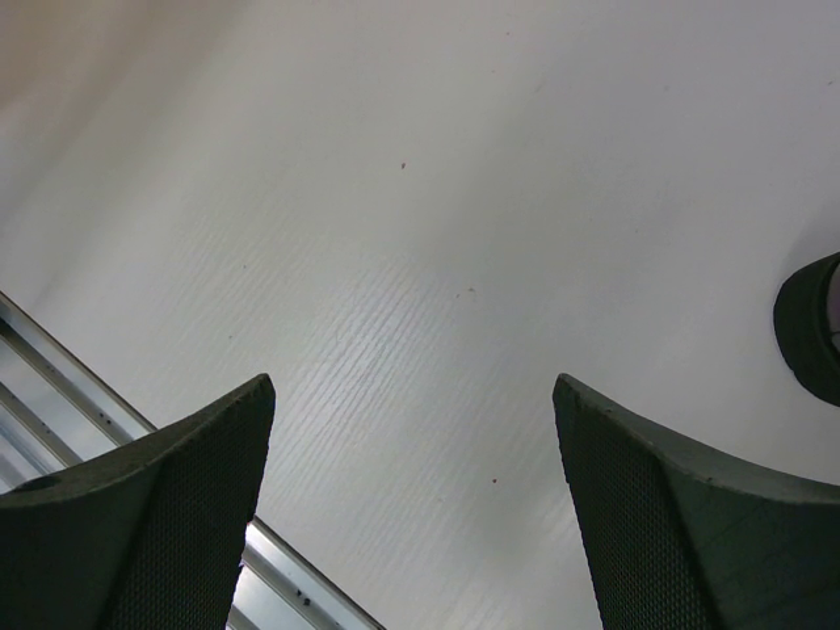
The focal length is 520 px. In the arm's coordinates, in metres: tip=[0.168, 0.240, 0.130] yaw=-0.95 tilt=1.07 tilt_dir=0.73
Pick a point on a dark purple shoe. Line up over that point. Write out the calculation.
Dark purple shoe: pixel (806, 311)
Spot straight below the gripper: (460, 401)
Error right in the image ≈ 0.155 m
Error up in the image ≈ 0.035 m
Image right, in the arm's axes = (cos(yaw), sin(yaw)) = (cos(-0.95), sin(-0.95)) = (0.582, -0.813)
Image up, in the arm's axes = (-sin(yaw), cos(yaw)) = (0.813, 0.582)
Move = error right * image right + error up * image up = 0.155 * (0.582, -0.813) + 0.035 * (0.813, 0.582) = (0.119, -0.106) m
New position = tip + move = (0.168, 0.240) + (0.119, -0.106) = (0.287, 0.134) m
Distance to move = sqrt(0.119^2 + (-0.106)^2) = 0.159 m
Lined up before the move (within 0.02 m)? 0.159 >= 0.02, so no
